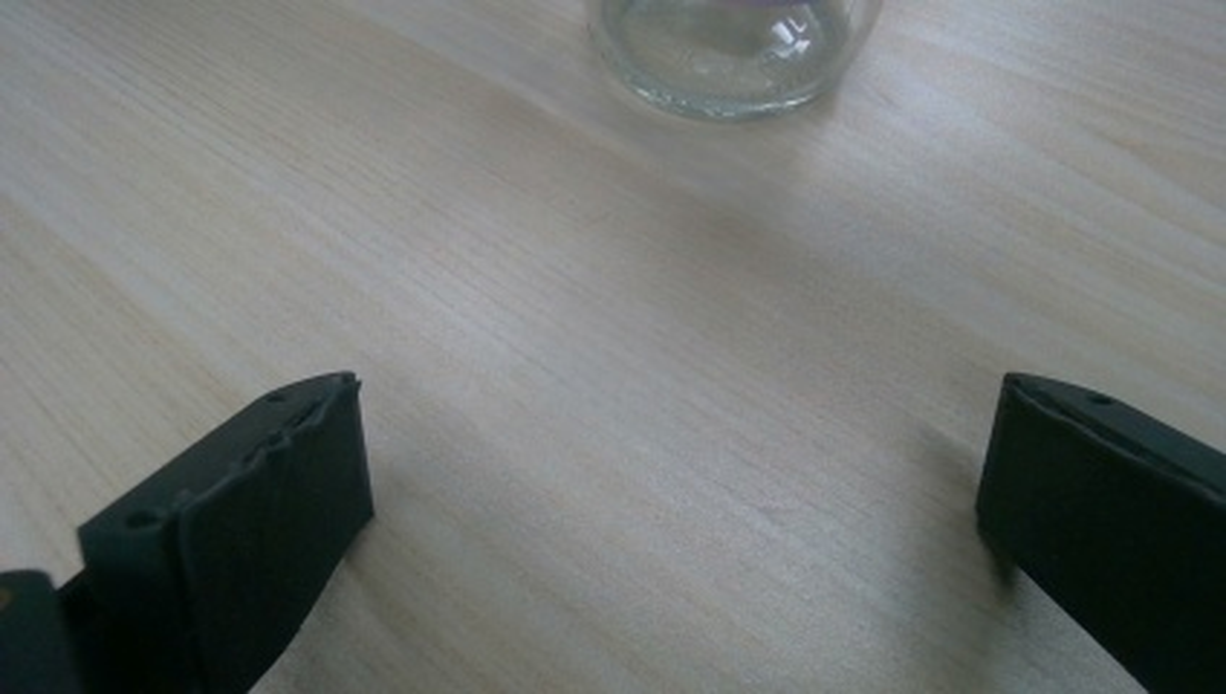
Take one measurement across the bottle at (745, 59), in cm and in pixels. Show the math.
True span ≈ 5.6 cm
Endpoints: (605, 59), (848, 59)
Span in the image = 848 - 605 = 243 px
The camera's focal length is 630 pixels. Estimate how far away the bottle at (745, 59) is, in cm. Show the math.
Depth = focal length × true span / span in the image = 630 × 5.6 / 243 = 14.5 cm
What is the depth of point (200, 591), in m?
0.054
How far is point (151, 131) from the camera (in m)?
0.134
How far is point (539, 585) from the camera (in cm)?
9.3
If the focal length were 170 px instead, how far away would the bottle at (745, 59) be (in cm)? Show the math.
Depth = focal length × true span / span in the image = 170 × 5.6 / 243 = 3.9 cm
